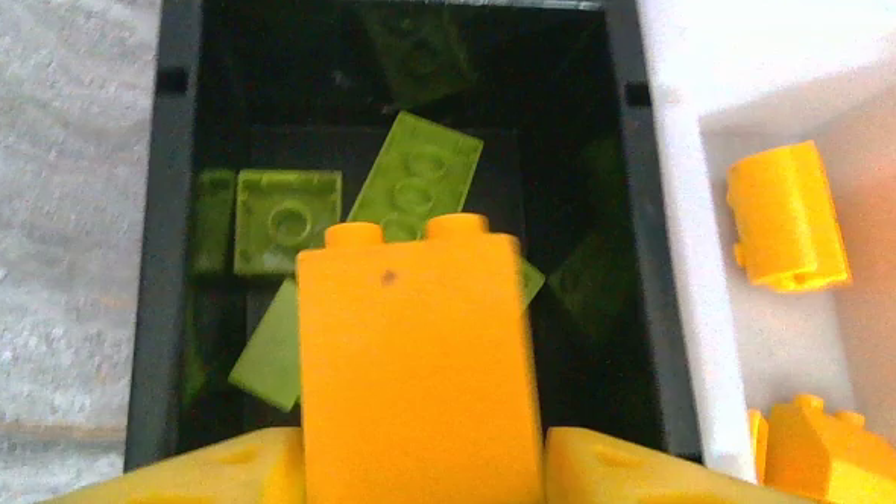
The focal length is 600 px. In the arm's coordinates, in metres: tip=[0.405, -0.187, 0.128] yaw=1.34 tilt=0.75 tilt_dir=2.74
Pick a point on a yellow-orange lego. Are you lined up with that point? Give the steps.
Yellow-orange lego: pixel (421, 433)
Where the gripper would land if lowered vertically: (425, 461)
Gap right in the image: about -0.002 m
Gap up in the image: about 0.005 m
Image right, in the arm's axes = (cos(yaw), sin(yaw)) = (cos(1.34), sin(1.34)) = (0.229, 0.973)
Image up, in the arm's axes = (-sin(yaw), cos(yaw)) = (-0.973, 0.229)
Move = gap right * image right + gap up * image up = -0.002 * (0.229, 0.973) + 0.005 * (-0.973, 0.229) = (-0.005, -0.001) m
New position = tip + move = (0.405, -0.187) + (-0.005, -0.001) = (0.400, -0.188) m
Length of the move = sqrt((-0.005)^2 + (-0.001)^2) = 0.005 m
Lined up (within 0.02 m)? 0.005 < 0.02, so yes
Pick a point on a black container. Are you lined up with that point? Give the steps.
Black container: pixel (290, 63)
Where the gripper would land if lowered vertically: (425, 461)
Gap right in the image: about -0.031 m
Gap up in the image: about 0.105 m
Image right, in the arm's axes = (cos(yaw), sin(yaw)) = (cos(1.34), sin(1.34)) = (0.229, 0.973)
Image up, in the arm's axes = (-sin(yaw), cos(yaw)) = (-0.973, 0.229)
Move = gap right * image right + gap up * image up = -0.031 * (0.229, 0.973) + 0.105 * (-0.973, 0.229) = (-0.109, -0.006) m
New position = tip + move = (0.405, -0.187) + (-0.109, -0.006) = (0.296, -0.193) m
Length of the move = sqrt((-0.109)^2 + (-0.006)^2) = 0.109 m
Lined up (within 0.02 m)? 0.109 >= 0.02, so no
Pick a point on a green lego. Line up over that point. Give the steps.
Green lego: pixel (216, 182)
Where the gripper would land if lowered vertically: (425, 461)
Gap right in the image: about -0.047 m
Gap up in the image: about 0.065 m
Image right, in the arm's axes = (cos(yaw), sin(yaw)) = (cos(1.34), sin(1.34)) = (0.229, 0.973)
Image up, in the arm's axes = (-sin(yaw), cos(yaw)) = (-0.973, 0.229)
Move = gap right * image right + gap up * image up = -0.047 * (0.229, 0.973) + 0.065 * (-0.973, 0.229) = (-0.074, -0.031) m
New position = tip + move = (0.405, -0.187) + (-0.074, -0.031) = (0.331, -0.218) m
Length of the move = sqrt((-0.074)^2 + (-0.031)^2) = 0.080 m
Lined up already (within 0.02 m)? 0.080 >= 0.02, so no
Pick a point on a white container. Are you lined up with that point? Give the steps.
White container: pixel (760, 69)
Where the gripper would land if lowered vertically: (425, 461)
Gap right in the image: about 0.115 m
Gap up in the image: about 0.112 m
Image right, in the arm's axes = (cos(yaw), sin(yaw)) = (cos(1.34), sin(1.34)) = (0.229, 0.973)
Image up, in the arm's axes = (-sin(yaw), cos(yaw)) = (-0.973, 0.229)
Move = gap right * image right + gap up * image up = 0.115 * (0.229, 0.973) + 0.112 * (-0.973, 0.229) = (-0.083, 0.138) m
New position = tip + move = (0.405, -0.187) + (-0.083, 0.138) = (0.322, -0.049) m
Length of the move = sqrt((-0.083)^2 + 0.138^2) = 0.161 m
Lined up (within 0.02 m)? 0.161 >= 0.02, so no
